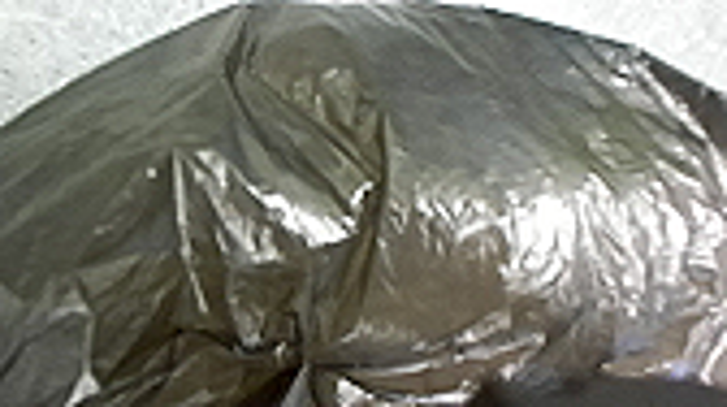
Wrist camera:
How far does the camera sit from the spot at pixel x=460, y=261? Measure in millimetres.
Approximately 114 mm.
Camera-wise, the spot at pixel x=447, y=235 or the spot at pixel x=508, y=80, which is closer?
The spot at pixel x=447, y=235.
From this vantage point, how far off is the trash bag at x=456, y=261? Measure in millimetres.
Approximately 113 mm.
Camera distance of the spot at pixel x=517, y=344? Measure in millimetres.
Approximately 121 mm.
